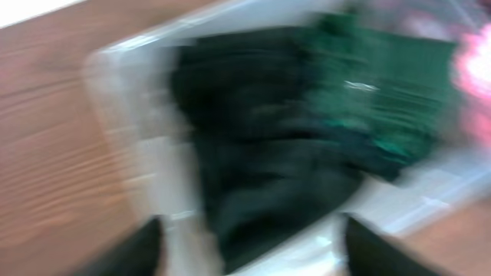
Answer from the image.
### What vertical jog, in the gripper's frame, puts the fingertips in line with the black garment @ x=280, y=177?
It's 9.9 cm down.

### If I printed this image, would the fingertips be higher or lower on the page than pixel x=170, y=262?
The fingertips are higher in the image.

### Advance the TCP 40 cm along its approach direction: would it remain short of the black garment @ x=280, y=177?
No

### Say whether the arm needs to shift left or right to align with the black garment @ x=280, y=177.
Right for the black garment @ x=280, y=177.

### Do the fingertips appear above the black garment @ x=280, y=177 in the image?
No.

